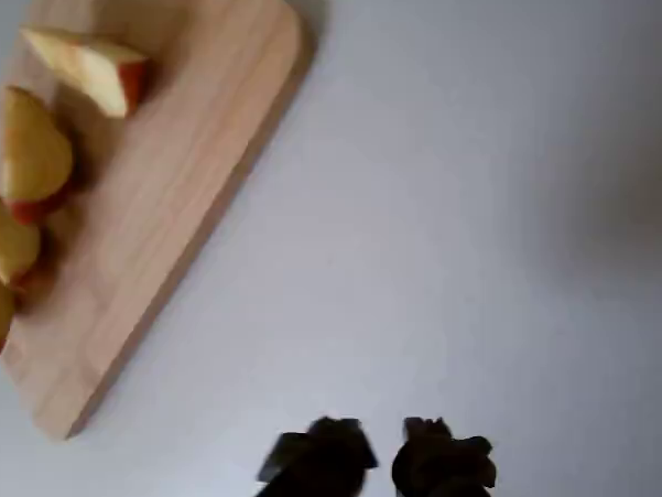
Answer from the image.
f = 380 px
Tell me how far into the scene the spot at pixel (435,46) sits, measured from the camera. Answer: In this image, the depth of the spot at pixel (435,46) is roughly 13.0cm.
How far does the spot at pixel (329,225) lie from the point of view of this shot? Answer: From where the picture was taken, the spot at pixel (329,225) is about 14.4cm away.
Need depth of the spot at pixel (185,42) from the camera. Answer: Measured from the camera, the spot at pixel (185,42) is 16.5cm away.
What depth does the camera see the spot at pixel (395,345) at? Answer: The camera is separated from the spot at pixel (395,345) by 13.4cm.
